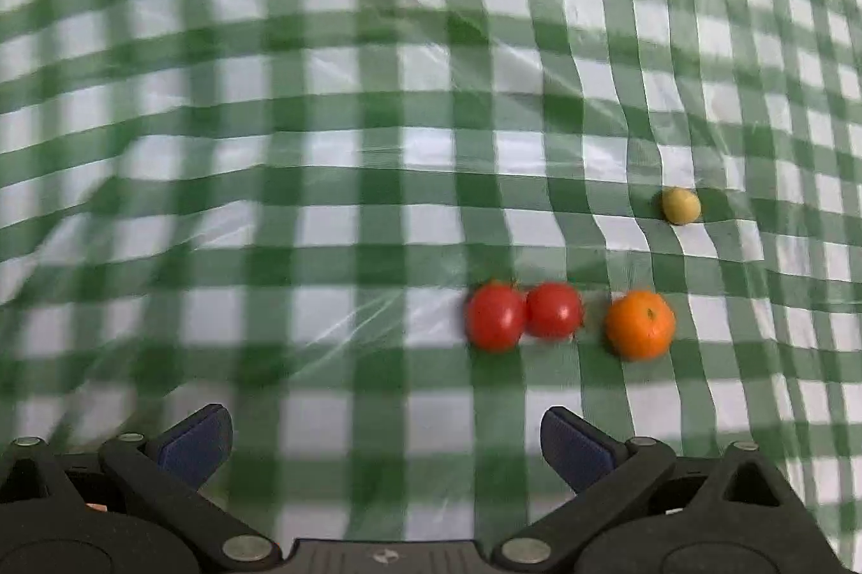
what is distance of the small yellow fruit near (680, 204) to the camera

~27.3 centimeters

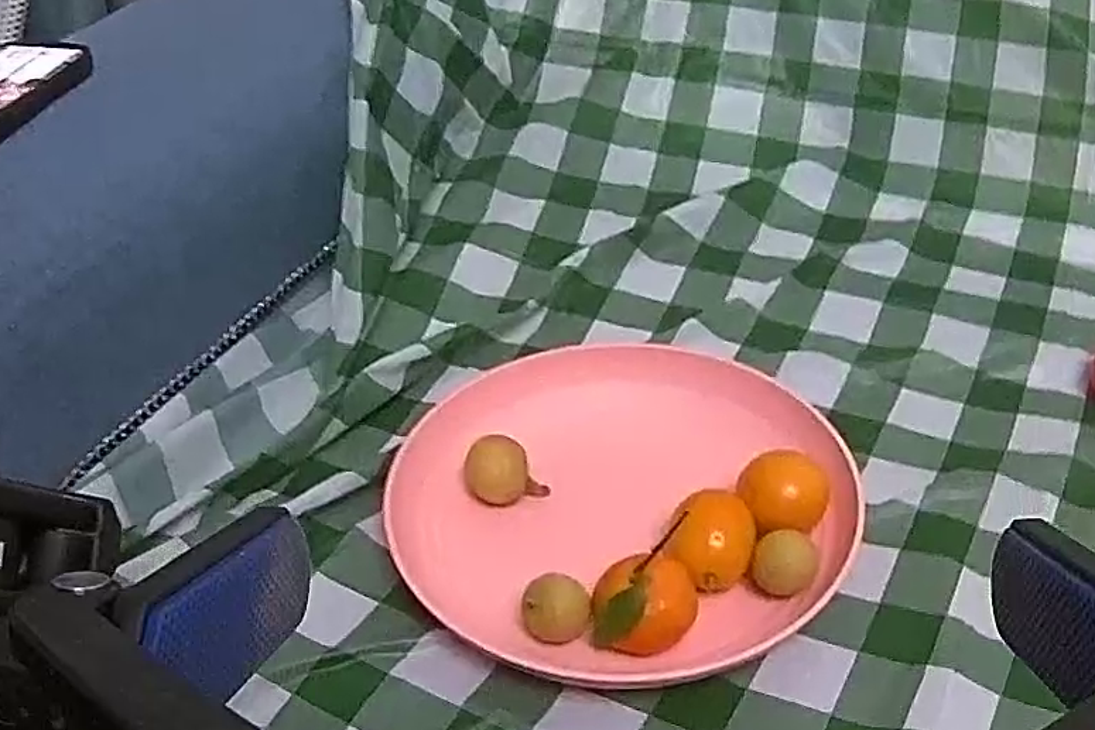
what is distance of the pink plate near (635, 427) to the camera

~49.2 centimeters

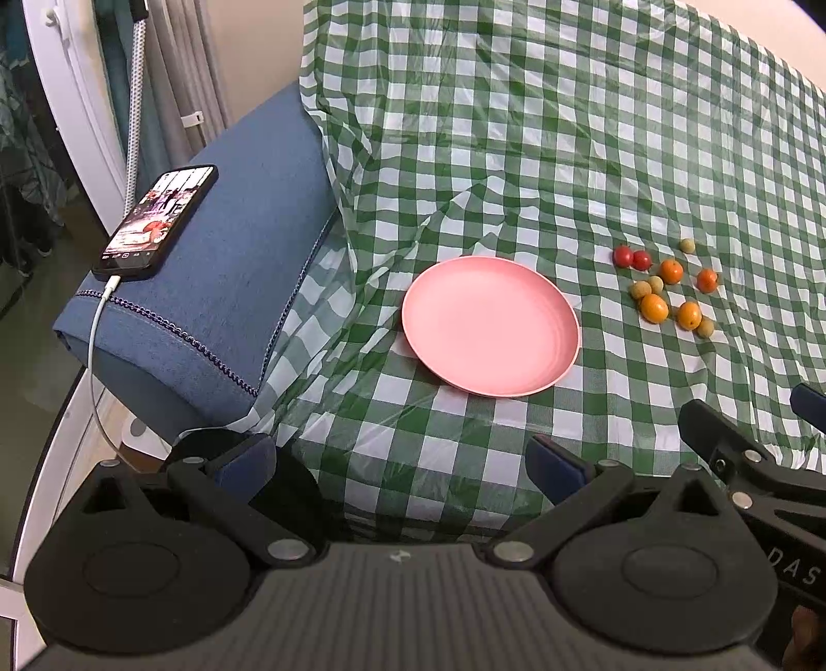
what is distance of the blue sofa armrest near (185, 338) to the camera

~25.8 centimeters

